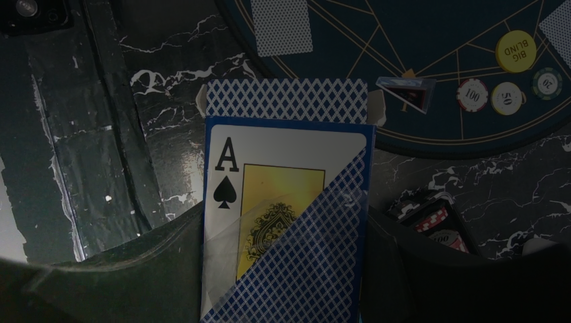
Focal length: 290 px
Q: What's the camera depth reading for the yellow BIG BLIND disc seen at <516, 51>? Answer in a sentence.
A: From the look of it, the yellow BIG BLIND disc seen at <516, 51> is 35.1 cm from the camera.
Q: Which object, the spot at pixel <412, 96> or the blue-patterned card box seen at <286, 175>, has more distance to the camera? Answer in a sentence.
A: Checking the spot at pixel <412, 96> against the blue-patterned card box seen at <286, 175>, the farther from the camera turns out to be the spot at pixel <412, 96>.
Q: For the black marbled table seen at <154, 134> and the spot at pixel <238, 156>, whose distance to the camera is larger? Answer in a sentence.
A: Measured from the camera, the farther of the black marbled table seen at <154, 134> and the spot at pixel <238, 156> is the black marbled table seen at <154, 134>.
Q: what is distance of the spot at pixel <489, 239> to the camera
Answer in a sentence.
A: From the viewpoint of this photo, the spot at pixel <489, 239> is 36.6 cm away.
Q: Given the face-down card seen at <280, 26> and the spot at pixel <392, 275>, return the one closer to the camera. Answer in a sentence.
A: Between the face-down card seen at <280, 26> and the spot at pixel <392, 275>, the one more in the foreground is the spot at pixel <392, 275>.
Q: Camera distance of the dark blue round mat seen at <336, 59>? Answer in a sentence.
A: From the look of it, the dark blue round mat seen at <336, 59> is 33.4 cm from the camera.
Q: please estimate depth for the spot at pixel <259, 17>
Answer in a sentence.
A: The camera sees the spot at pixel <259, 17> at a depth of 32.3 cm.
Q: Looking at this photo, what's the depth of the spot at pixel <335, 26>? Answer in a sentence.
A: From the viewpoint of this photo, the spot at pixel <335, 26> is 33.3 cm away.
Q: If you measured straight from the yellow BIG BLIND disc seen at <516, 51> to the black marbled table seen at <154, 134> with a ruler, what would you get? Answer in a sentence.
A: As the crow flies, the yellow BIG BLIND disc seen at <516, 51> to the black marbled table seen at <154, 134> is 43.8 cm.
